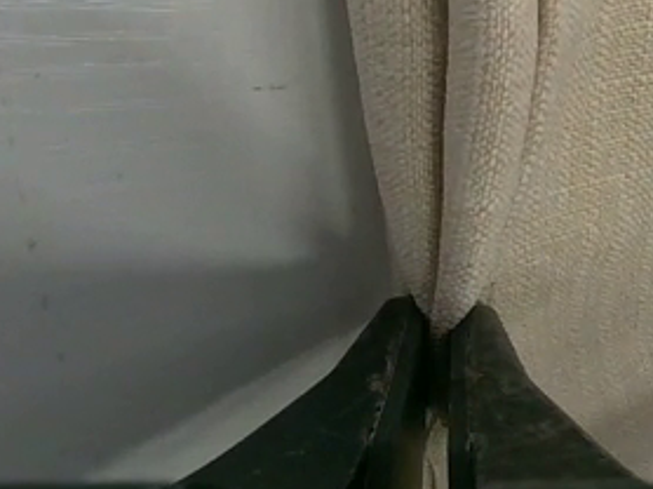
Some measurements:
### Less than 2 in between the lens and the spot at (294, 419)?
No

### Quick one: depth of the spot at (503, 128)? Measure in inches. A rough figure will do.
~4 in

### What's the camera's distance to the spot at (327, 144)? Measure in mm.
~130 mm

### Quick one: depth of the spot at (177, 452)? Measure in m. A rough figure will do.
~0.14 m

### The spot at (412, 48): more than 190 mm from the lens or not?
No

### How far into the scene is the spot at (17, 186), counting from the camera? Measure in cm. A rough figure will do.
~11 cm

